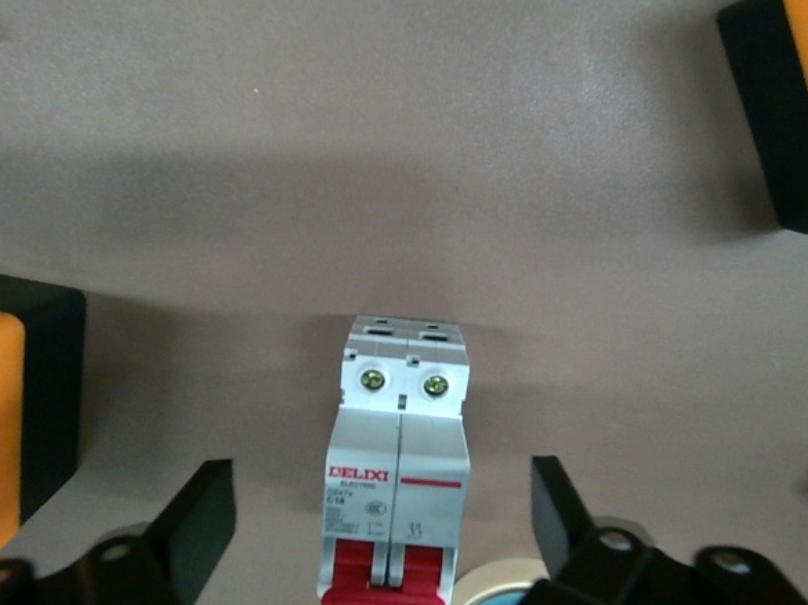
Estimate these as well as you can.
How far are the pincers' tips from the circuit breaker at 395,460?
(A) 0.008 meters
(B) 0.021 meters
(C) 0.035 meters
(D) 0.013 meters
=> C
